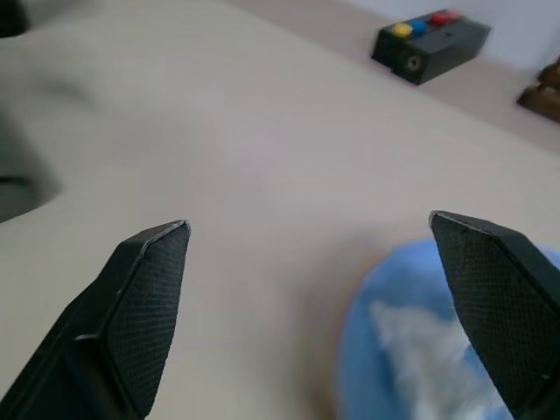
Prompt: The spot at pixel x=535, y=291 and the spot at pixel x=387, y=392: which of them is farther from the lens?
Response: The spot at pixel x=387, y=392

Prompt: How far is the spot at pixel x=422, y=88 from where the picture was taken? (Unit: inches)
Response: 16.2 inches

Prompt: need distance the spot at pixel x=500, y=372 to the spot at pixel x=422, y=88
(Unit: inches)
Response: 16.0 inches

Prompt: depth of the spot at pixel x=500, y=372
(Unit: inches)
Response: 2.7 inches

